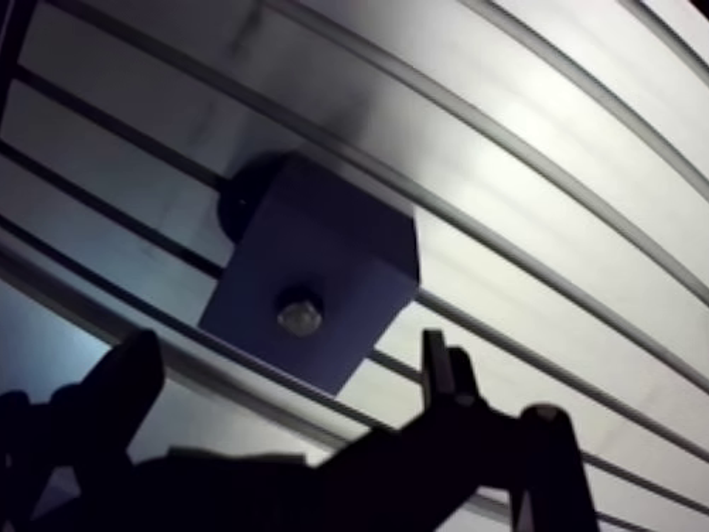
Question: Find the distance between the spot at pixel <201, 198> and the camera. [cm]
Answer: 29.0 cm

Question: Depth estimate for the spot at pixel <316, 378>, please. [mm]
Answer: 251 mm

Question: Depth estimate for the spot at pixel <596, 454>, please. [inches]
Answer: 14.2 in

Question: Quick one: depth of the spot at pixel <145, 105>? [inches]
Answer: 10.5 in

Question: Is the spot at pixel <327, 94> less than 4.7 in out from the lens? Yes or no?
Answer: no

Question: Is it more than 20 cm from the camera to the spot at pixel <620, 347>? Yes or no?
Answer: yes

